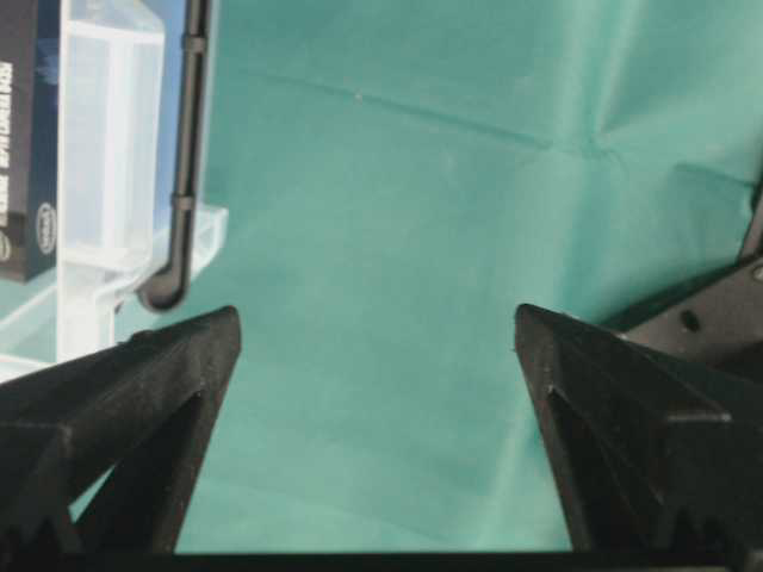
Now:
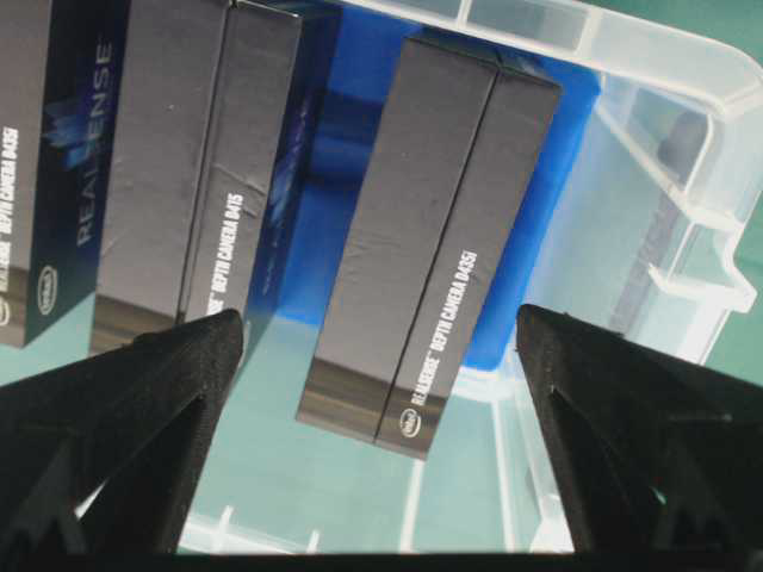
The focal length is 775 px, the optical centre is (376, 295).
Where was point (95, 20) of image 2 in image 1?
out of view
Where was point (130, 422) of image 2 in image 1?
on the gripper
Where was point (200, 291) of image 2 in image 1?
out of view
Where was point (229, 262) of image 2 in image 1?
out of view
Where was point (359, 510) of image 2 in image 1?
out of view
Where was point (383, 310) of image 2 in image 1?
out of view
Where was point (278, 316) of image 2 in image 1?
out of view
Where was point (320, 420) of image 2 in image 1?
out of view
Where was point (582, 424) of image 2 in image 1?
on the gripper
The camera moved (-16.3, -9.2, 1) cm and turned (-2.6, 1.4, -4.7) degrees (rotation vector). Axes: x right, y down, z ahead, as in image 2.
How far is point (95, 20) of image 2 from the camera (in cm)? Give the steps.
Same point in image 1: out of view, so can't triangulate
Depth by eye ≈ 27.9 cm
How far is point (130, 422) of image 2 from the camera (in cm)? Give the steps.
Same point in image 1: it moves with the camera, so can't triangulate
Depth by eye ≈ 10.9 cm
